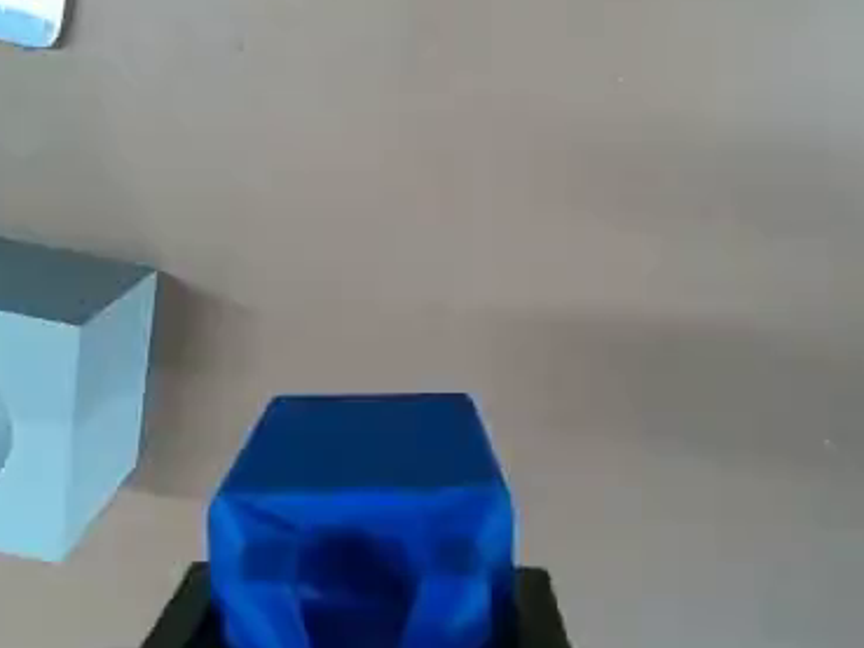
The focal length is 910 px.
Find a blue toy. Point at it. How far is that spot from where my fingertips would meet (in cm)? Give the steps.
Where the fingertips would meet: at (372, 607), depth ≈ 15.6 cm
Blue toy: at (361, 527), depth ≈ 13.6 cm
Forward = object depth - fingertip depth = 13.6 - 15.6 = -2.0 cm
Right of the fingertips ≈ -0.1 cm
Down from the fingertips ≈ -1.8 cm
Total distance = √(forward² + right² + down²) = √((-2.0)² + (-0.1)² + (-1.8)²) = 2.7 cm
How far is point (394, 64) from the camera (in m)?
0.344
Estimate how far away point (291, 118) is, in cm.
35.1
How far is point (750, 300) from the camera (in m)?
0.365
